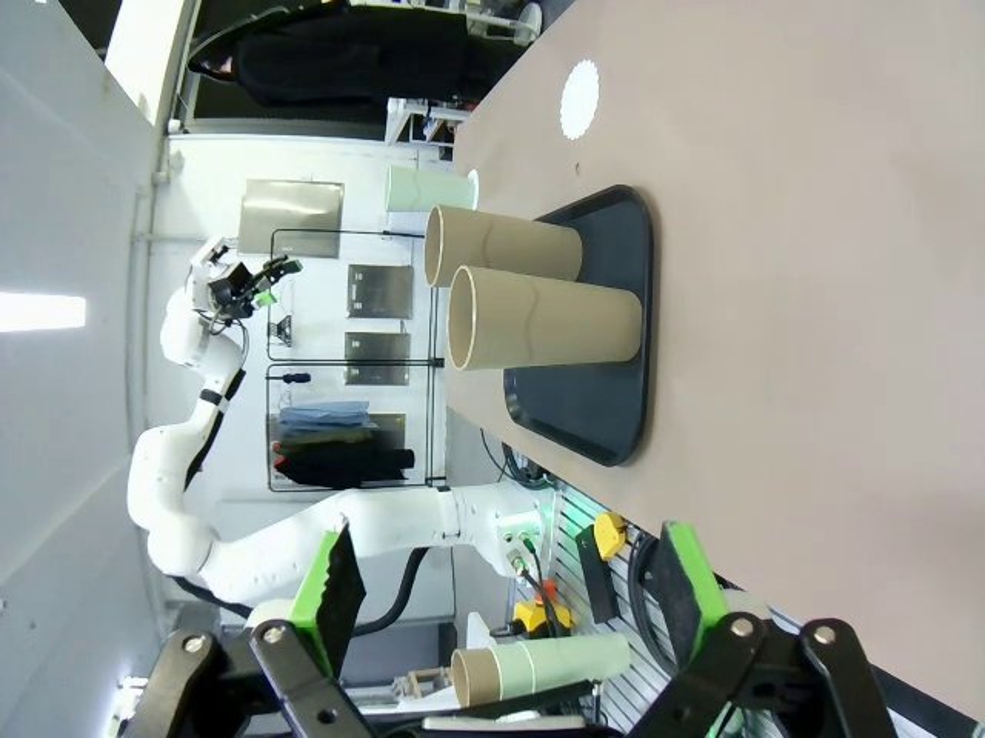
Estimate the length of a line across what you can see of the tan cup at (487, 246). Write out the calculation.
Real size ~ 16.9 cm
Edge pixels: (425, 246), (580, 246)
Apparent size = 580 - 425 = 155 px
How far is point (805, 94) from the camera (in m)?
0.286
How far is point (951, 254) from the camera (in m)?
0.206
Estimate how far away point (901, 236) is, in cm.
23.6
